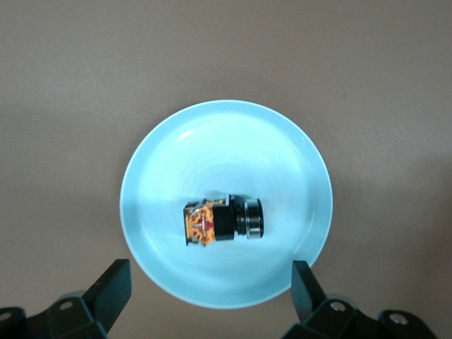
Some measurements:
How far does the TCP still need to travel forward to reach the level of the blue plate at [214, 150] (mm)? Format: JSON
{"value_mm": 91}
